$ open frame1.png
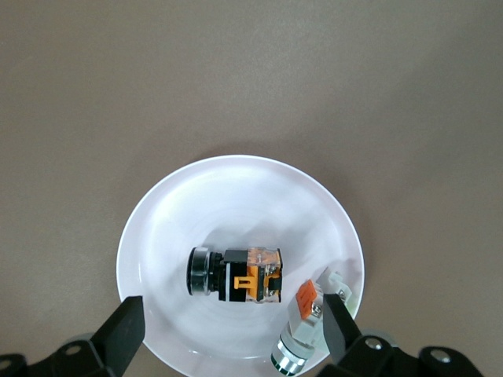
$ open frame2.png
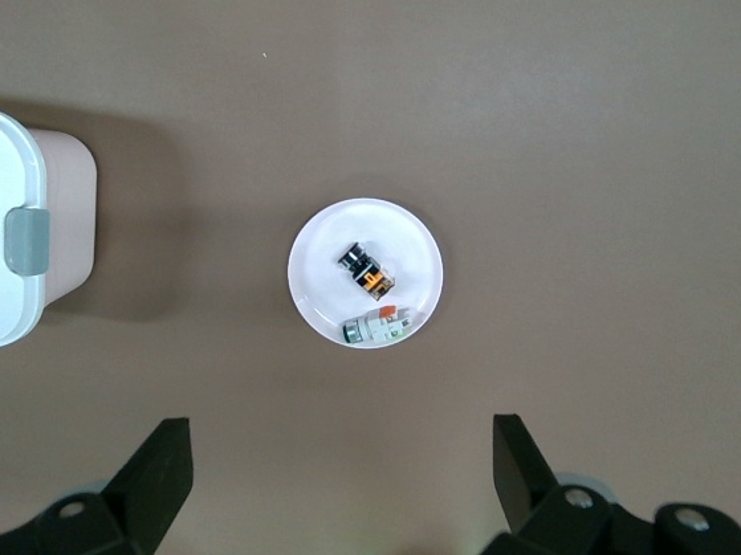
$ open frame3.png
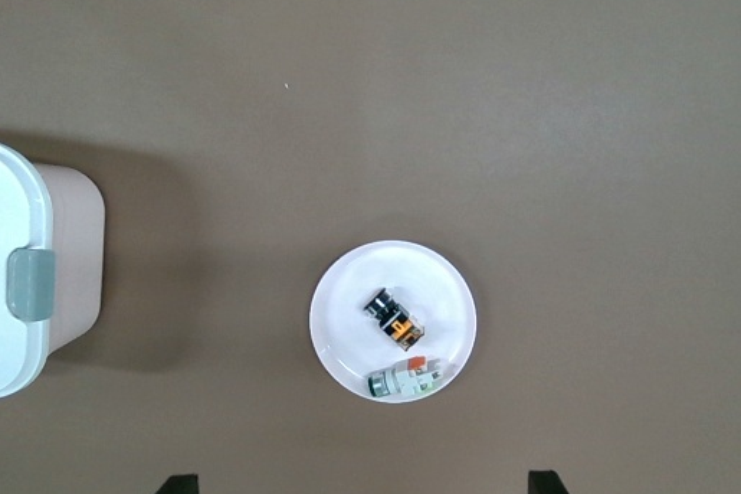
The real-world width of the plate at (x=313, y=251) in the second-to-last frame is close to 18.6 cm.
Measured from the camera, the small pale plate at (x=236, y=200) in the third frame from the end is 23.4 cm away.
